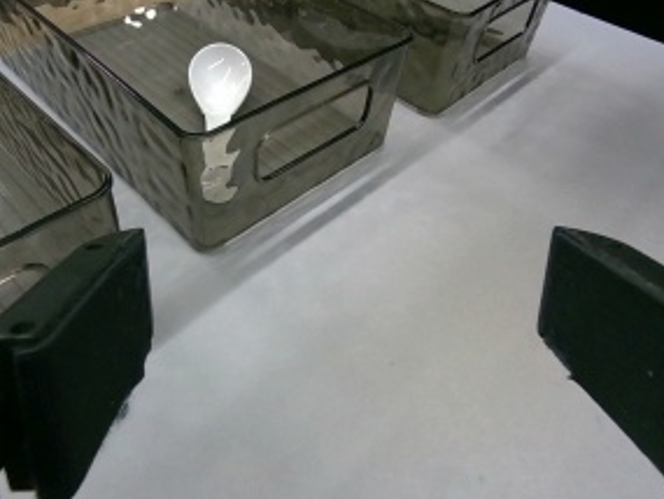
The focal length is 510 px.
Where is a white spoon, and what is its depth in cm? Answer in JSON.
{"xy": [220, 71], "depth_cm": 34.0}
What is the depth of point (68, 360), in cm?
6.7
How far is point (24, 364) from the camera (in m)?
0.060
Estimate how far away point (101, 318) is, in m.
0.076
